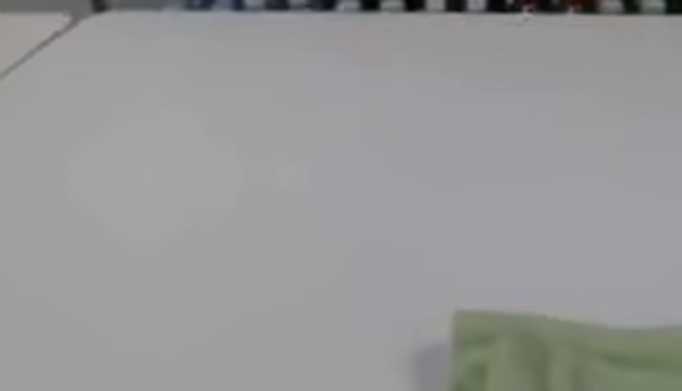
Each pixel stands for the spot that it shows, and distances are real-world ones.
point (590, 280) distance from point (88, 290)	20.7 centimeters
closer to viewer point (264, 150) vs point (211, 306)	point (211, 306)
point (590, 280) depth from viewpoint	31.1 centimeters
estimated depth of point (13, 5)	210.7 centimeters
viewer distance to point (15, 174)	42.9 centimeters
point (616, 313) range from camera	29.3 centimeters
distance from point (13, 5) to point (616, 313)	209.1 centimeters
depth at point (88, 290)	33.8 centimeters
